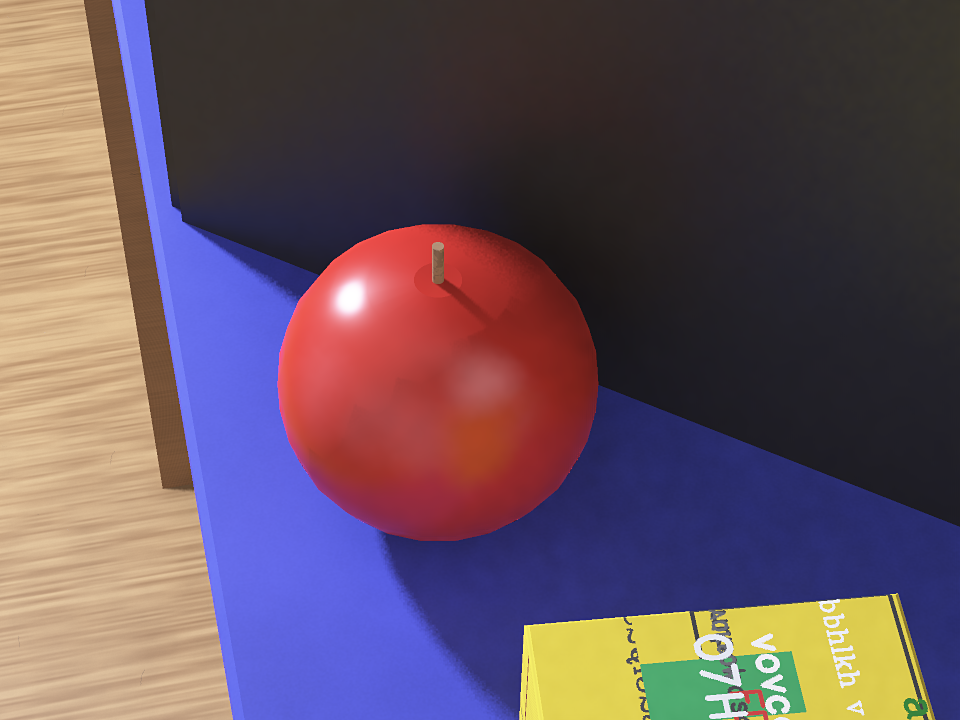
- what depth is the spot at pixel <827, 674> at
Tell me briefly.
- Somewhere near 36.1 centimetres.
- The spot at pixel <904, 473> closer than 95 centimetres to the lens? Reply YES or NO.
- YES.
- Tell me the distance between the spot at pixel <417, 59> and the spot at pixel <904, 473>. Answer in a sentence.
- They're about 14.6 centimetres apart.
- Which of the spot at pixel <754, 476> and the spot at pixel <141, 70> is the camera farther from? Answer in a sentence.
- The spot at pixel <141, 70> is the farther one.
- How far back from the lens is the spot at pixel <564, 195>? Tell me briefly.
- 47.2 centimetres or so.
